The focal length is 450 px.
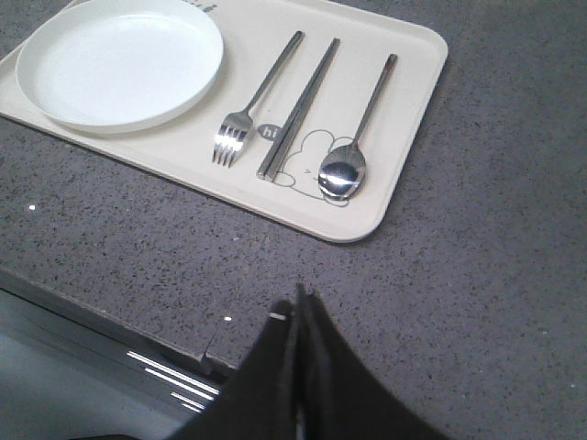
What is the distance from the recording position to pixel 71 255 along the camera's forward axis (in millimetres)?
328

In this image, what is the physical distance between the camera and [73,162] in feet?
1.23

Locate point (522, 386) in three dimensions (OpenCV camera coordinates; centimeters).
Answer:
(14.3, 11.0, 28.2)

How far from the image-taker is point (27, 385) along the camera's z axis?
965 mm

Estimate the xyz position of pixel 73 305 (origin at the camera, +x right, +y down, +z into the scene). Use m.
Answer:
(-0.149, 0.066, 0.314)

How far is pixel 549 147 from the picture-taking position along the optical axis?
38.8 cm

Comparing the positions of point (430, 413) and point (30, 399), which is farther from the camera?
point (30, 399)

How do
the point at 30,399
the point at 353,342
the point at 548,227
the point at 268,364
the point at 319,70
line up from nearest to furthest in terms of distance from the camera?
the point at 268,364
the point at 353,342
the point at 548,227
the point at 319,70
the point at 30,399

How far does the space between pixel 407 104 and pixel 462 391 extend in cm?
24.6

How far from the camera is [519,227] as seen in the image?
0.34 metres

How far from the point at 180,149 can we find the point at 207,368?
17.9 centimetres

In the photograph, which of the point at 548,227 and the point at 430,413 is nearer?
the point at 430,413

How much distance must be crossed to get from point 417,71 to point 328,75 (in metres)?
0.09

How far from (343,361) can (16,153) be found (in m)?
0.39

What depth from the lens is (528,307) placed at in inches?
12.19

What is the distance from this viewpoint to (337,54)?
0.45 metres

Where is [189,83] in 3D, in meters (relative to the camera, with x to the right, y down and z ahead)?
(-0.093, -0.116, 0.417)

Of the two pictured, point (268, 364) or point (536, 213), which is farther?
point (536, 213)

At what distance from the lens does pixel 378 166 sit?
374mm

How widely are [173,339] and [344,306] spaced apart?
115 mm

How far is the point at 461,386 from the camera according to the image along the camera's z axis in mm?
282

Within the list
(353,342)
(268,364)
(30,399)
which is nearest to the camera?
(268,364)

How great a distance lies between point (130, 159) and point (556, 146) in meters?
0.36
